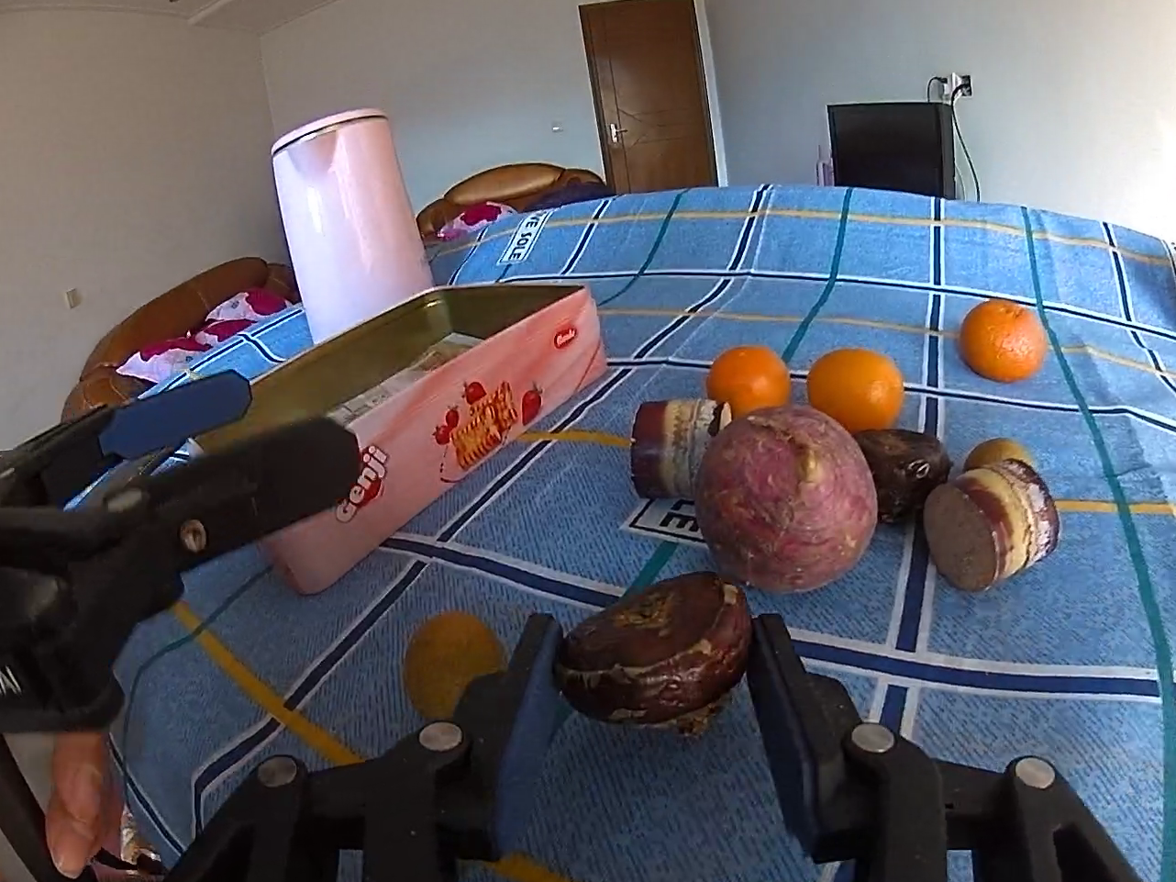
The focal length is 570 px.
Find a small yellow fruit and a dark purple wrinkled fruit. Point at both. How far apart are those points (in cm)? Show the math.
Small yellow fruit: at (452, 648), depth ≈ 13.1 cm
Dark purple wrinkled fruit: at (661, 656), depth ≈ 9.8 cm
Difference in the image plane ≈ 5.2 cm
Depth difference = 13.1 - 9.8 = 3.3 cm
Straight-line distance = sqrt(difference in the image plane^2 + depth difference^2) = sqrt(5.2^2 + 3.3^2) = 6.2 cm
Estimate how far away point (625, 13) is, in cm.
318.3
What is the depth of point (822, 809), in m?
0.065
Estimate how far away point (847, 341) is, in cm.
29.6
